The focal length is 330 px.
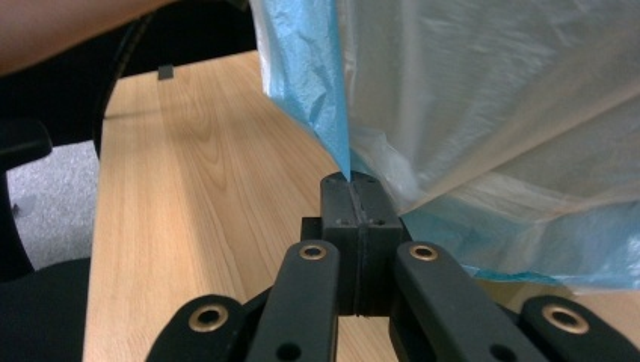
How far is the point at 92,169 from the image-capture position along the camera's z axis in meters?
1.357

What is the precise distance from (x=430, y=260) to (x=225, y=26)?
1.204 m

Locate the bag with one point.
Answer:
[489, 113]

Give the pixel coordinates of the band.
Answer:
[317,83]

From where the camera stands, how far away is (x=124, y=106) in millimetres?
400

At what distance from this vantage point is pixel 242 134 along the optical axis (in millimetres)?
332

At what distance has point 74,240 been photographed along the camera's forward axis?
1079 mm

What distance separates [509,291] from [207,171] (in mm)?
244

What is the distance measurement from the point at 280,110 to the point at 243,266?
202 mm

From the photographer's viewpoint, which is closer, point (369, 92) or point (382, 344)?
point (369, 92)

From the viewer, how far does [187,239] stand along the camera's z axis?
0.233 meters

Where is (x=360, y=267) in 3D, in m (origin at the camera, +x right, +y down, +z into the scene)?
(0.010, 0.021, 0.080)

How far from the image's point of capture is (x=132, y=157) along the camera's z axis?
0.315 m

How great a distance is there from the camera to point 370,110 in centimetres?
11.7

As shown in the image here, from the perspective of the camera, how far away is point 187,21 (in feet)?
3.385

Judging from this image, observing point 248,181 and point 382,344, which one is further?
point 248,181

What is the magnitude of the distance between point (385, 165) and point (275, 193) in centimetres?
15.6

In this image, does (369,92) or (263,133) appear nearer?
(369,92)

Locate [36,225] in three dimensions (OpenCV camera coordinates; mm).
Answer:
(-985, 157, 1137)
